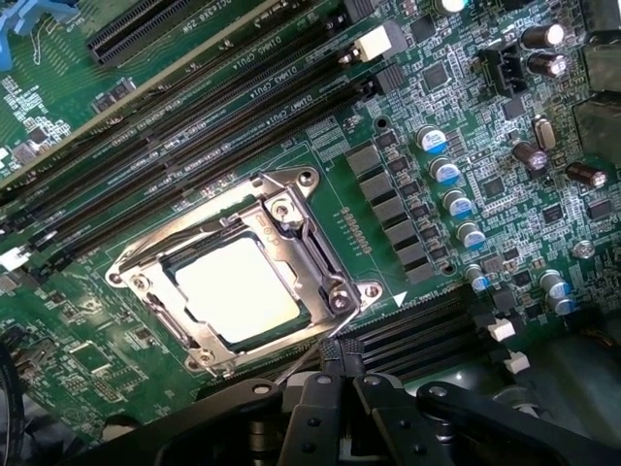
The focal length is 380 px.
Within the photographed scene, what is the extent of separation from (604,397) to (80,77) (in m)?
0.23

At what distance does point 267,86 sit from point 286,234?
0.172 ft

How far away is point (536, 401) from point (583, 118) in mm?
112

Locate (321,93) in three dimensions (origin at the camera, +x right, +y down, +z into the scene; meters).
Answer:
(0.004, -0.048, 0.126)

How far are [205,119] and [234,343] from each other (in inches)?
3.78

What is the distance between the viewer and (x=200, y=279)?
15.5cm

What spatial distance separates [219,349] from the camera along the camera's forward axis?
172 millimetres

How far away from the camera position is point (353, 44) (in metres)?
0.11

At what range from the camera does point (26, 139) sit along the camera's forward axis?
138 mm

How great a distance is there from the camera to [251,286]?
0.507 feet

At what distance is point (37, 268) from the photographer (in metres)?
0.15

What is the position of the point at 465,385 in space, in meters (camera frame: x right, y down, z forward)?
(0.074, 0.071, 0.182)

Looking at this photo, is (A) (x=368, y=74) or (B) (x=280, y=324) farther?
(B) (x=280, y=324)

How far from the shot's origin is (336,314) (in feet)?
0.54

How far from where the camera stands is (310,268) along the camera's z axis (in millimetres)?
150

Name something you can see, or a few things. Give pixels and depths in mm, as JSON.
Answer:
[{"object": "green motherboard", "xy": [427, 116], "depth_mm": 130}, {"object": "cpu", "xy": [235, 292], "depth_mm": 156}]

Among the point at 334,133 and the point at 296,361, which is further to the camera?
the point at 296,361

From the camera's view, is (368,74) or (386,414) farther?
(368,74)
